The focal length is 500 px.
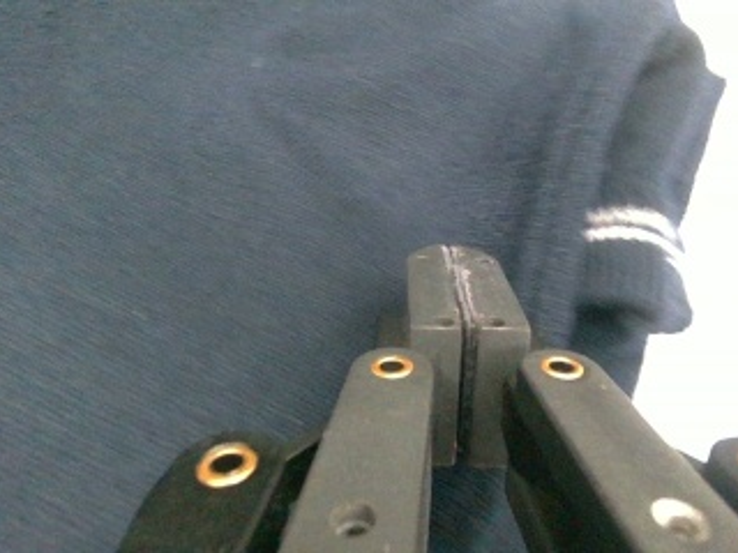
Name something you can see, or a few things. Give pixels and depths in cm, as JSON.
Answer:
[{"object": "folded cuff", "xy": [637, 245], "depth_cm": 10.5}]

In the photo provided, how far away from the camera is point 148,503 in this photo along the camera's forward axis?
0.178ft

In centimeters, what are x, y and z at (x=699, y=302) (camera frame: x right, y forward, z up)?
(10.0, 14.3, -0.8)

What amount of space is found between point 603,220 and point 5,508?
134mm

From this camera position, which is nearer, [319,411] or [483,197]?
[319,411]

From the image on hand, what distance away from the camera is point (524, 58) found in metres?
0.166

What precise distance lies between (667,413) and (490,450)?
2.32 inches

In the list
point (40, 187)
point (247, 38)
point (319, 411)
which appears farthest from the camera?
point (247, 38)

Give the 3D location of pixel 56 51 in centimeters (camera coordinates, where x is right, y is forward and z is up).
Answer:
(-9.0, 15.1, 6.5)

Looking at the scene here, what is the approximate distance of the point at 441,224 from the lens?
0.417ft

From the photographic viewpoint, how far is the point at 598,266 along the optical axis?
105 millimetres

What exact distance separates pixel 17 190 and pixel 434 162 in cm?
10.5

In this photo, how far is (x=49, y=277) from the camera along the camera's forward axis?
118mm

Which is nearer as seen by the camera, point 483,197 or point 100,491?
point 100,491

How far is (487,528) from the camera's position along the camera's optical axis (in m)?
0.088

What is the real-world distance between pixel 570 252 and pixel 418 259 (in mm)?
35

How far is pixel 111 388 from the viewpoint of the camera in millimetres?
109

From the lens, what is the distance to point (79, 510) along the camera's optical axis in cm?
9.8
